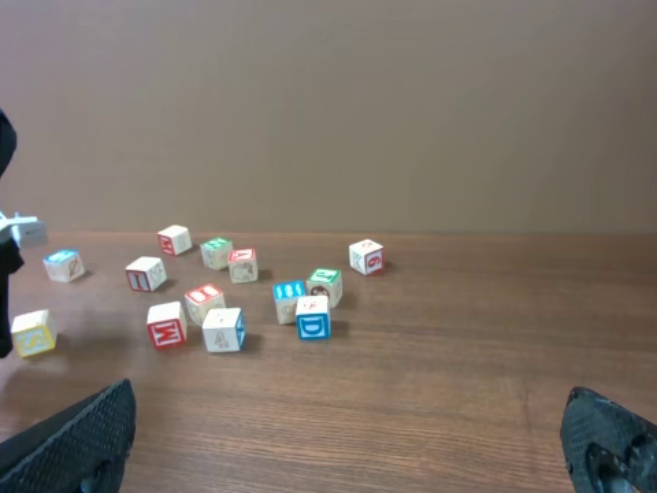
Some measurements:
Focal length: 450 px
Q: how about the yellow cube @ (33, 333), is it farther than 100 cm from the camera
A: no
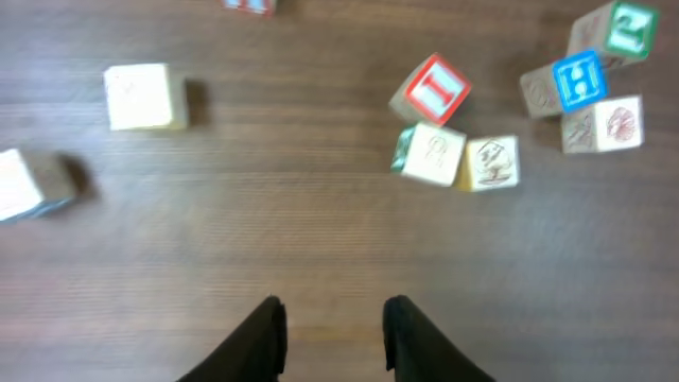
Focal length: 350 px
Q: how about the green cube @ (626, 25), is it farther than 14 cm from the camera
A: yes
